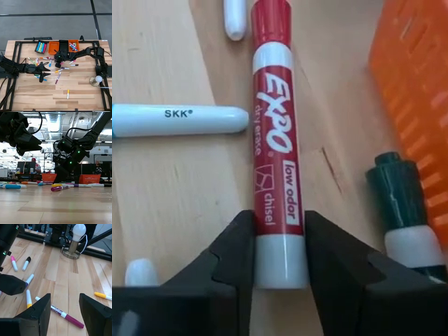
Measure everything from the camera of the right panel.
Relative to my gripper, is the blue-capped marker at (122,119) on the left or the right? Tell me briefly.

Should be left.

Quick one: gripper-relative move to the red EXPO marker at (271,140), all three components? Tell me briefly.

Move 0.3 centimetres left, 2.8 centimetres up and 0.5 centimetres forward.

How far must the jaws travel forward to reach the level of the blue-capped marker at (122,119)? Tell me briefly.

Approx. 1.1 centimetres.

